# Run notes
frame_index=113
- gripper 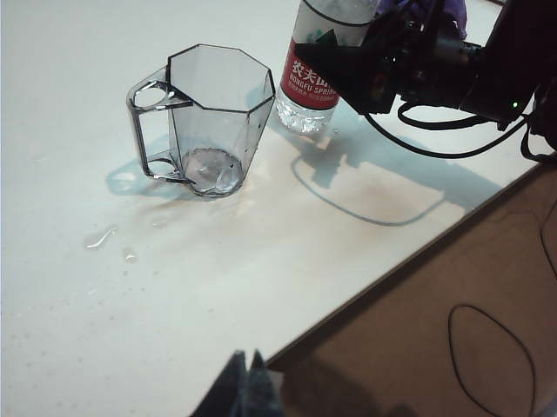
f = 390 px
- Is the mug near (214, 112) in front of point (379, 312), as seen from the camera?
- yes
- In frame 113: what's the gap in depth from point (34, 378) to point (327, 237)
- 11.6 centimeters
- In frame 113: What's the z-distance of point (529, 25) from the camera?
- 27.8 centimeters
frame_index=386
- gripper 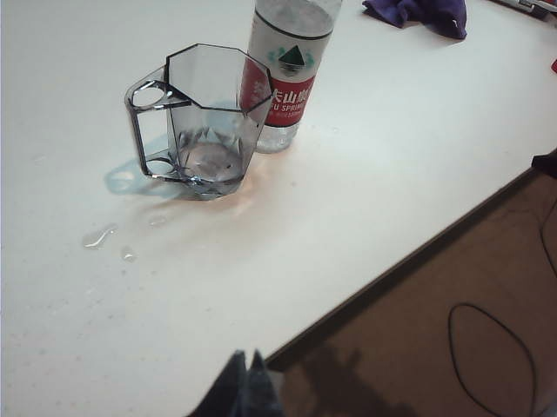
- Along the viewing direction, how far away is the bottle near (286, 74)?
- 32.8 centimeters
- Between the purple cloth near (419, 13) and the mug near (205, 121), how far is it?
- 52.8 centimeters
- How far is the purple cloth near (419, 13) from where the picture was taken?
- 65.3 centimeters
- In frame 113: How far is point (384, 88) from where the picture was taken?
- 33.7 centimeters
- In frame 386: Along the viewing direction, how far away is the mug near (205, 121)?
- 28.6 centimeters
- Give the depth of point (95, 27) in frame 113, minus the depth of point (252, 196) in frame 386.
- 9.9 centimeters
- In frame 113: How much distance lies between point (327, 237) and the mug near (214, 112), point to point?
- 14.9 centimeters
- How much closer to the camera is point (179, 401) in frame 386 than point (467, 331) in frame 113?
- 20.5 centimeters
